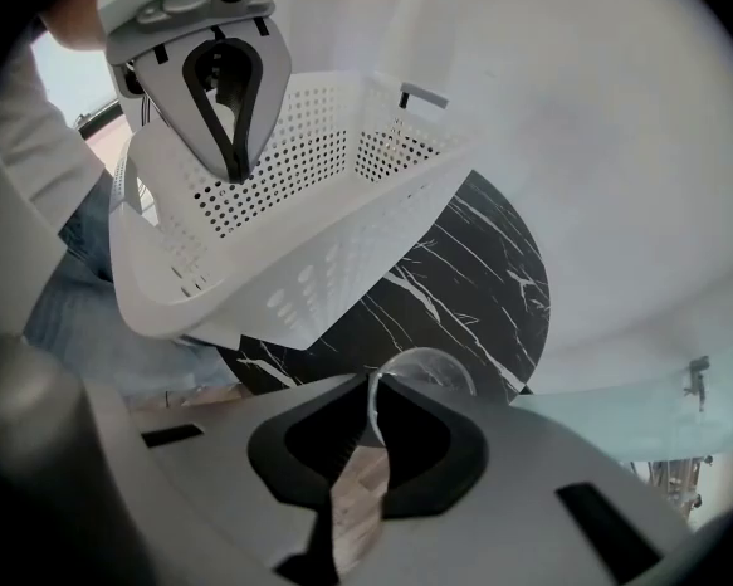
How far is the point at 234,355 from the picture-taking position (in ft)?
0.712

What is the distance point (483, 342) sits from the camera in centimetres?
27.1

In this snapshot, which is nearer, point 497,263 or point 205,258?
point 205,258

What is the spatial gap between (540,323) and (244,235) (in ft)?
1.903

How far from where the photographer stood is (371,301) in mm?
274

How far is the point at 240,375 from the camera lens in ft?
0.688

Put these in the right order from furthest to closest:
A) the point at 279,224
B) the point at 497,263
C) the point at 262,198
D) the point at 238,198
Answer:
the point at 497,263, the point at 279,224, the point at 262,198, the point at 238,198

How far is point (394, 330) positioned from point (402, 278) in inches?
3.35

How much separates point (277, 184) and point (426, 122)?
0.822 ft

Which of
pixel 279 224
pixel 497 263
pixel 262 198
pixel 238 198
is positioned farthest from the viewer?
pixel 497 263

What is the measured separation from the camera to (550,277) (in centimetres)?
49.6

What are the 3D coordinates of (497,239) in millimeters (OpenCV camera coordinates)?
(305, -123, 376)

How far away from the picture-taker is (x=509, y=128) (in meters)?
0.345

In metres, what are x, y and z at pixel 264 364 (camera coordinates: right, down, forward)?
(-0.129, 0.091, 0.220)

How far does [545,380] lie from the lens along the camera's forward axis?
2.259ft

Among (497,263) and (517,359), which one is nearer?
(517,359)

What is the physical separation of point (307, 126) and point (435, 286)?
328 millimetres

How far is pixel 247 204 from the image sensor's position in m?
0.251

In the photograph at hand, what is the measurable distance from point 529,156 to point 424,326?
0.582 metres

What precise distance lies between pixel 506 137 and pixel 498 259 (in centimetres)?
40.1

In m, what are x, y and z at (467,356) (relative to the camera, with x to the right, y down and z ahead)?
(0.151, 0.098, 0.259)

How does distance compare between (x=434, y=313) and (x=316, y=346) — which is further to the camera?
(x=434, y=313)

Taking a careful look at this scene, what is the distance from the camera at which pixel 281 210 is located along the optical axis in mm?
306
